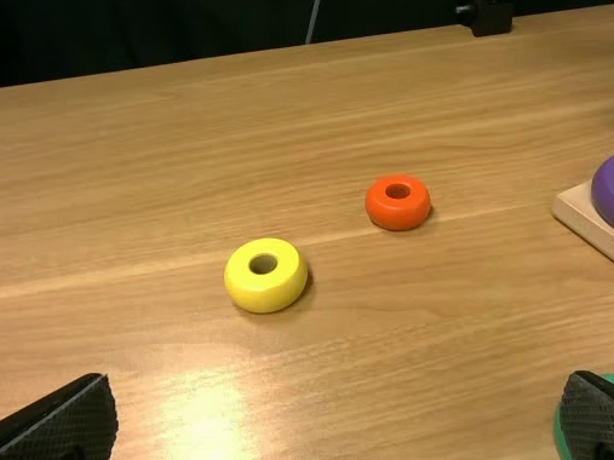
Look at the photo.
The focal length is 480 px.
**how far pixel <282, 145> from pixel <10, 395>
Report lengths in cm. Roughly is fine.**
Close to 26 centimeters.

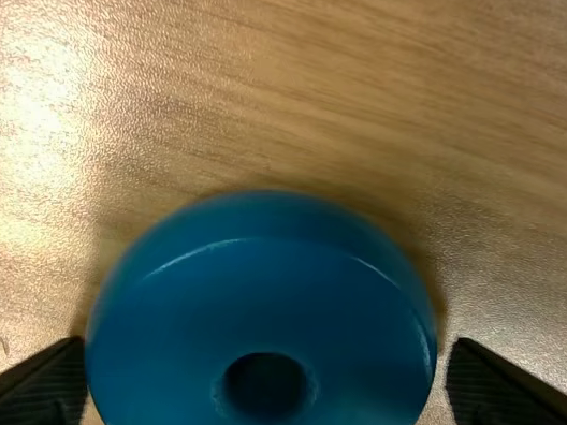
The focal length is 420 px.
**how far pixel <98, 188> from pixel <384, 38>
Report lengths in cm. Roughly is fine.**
Close to 6 centimeters.

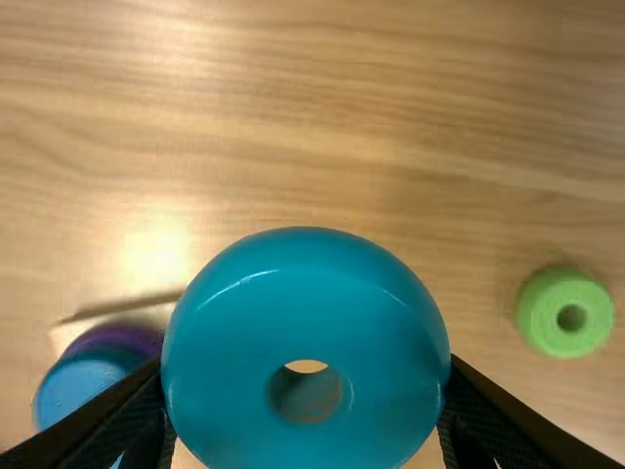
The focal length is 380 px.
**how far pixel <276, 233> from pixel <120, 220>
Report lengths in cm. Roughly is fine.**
Close to 19 centimeters.

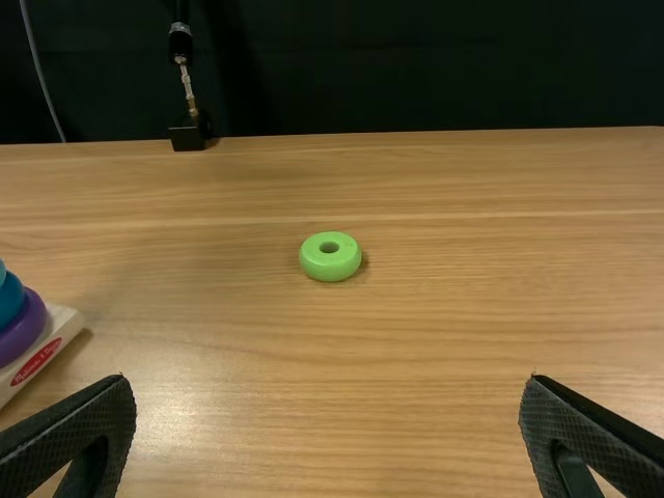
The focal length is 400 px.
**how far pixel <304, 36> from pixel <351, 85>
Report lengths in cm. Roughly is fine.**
Close to 11 centimeters.

